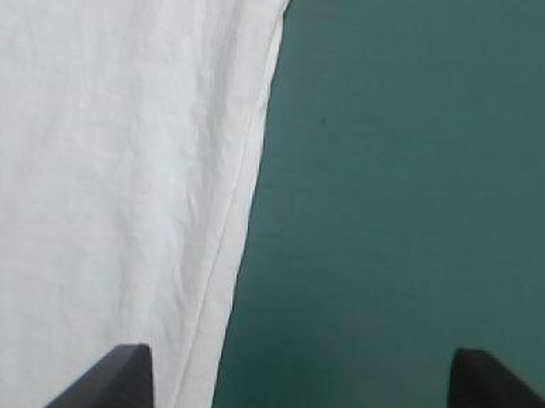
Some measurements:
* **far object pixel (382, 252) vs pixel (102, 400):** pixel (382, 252)
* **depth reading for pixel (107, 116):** 29.8 cm
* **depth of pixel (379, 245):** 29.7 cm
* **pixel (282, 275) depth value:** 29.4 cm
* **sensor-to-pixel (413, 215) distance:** 30.0 cm
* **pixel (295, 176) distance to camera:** 30.0 cm
